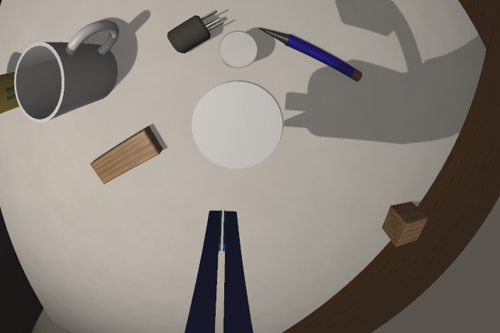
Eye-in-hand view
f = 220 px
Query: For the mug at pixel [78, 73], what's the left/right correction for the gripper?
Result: Relative to the jaws, the side-to-side position of the mug at pixel [78, 73] is 119 millimeters to the left.
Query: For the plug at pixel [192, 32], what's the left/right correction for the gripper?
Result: Relative to the jaws, the side-to-side position of the plug at pixel [192, 32] is 28 millimeters to the left.
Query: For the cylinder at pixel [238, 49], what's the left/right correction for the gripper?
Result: Relative to the jaws, the side-to-side position of the cylinder at pixel [238, 49] is 11 millimeters to the right.
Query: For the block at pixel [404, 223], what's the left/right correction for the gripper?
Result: Relative to the jaws, the side-to-side position of the block at pixel [404, 223] is 276 millimeters to the right.
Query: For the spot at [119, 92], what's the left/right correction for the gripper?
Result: Relative to the jaws, the side-to-side position of the spot at [119, 92] is 121 millimeters to the left.
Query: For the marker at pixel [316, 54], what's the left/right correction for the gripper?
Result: Relative to the jaws, the side-to-side position of the marker at pixel [316, 54] is 93 millimeters to the right.
